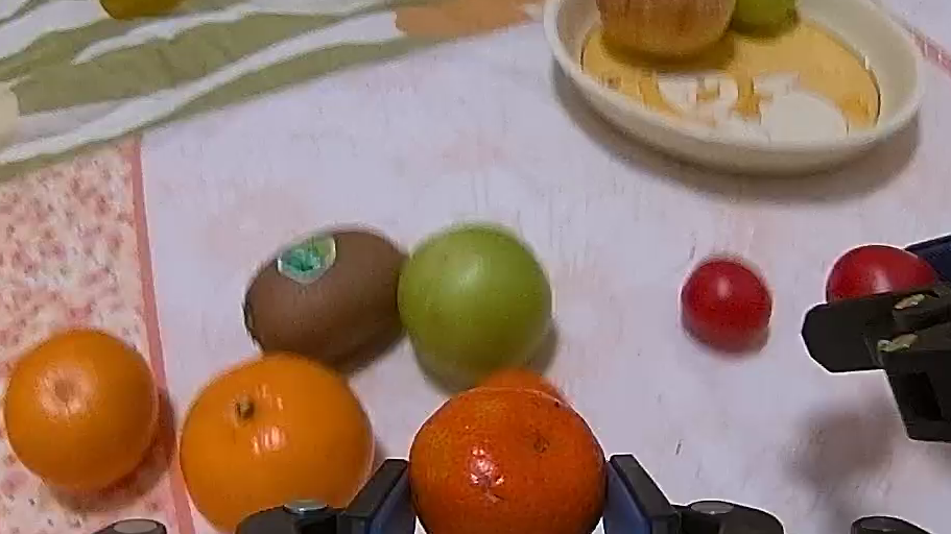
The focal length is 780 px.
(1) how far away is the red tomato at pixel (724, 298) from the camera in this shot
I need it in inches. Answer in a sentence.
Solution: Looking through the camera, the red tomato at pixel (724, 298) is about 10.7 inches away.
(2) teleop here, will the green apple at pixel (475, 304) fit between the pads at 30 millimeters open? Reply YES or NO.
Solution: NO
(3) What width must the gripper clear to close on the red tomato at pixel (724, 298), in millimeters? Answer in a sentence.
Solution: Measured across, the red tomato at pixel (724, 298) comes to 34 millimeters.
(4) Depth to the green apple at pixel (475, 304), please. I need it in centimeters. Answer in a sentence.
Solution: From where the picture was taken, the green apple at pixel (475, 304) is about 25.1 centimeters away.
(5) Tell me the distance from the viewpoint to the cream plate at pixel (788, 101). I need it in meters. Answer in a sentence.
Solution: In this image, the depth of the cream plate at pixel (788, 101) is roughly 0.375 meters.
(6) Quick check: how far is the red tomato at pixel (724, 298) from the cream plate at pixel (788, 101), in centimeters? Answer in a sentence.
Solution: Between the red tomato at pixel (724, 298) and the cream plate at pixel (788, 101), the distance is 16.0 centimeters.
